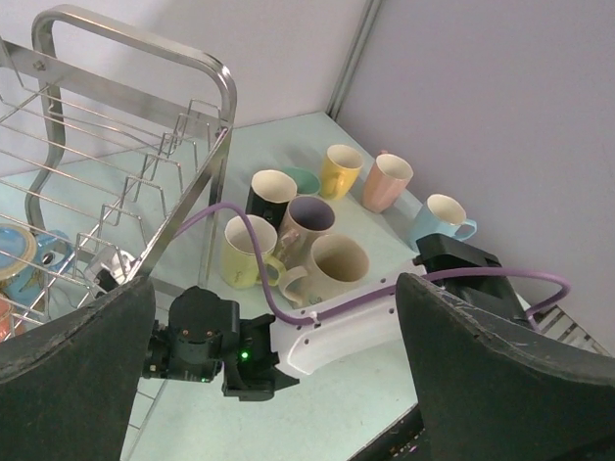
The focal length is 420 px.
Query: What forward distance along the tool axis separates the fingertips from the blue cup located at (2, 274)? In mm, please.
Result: 179
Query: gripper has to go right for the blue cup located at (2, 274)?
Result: no
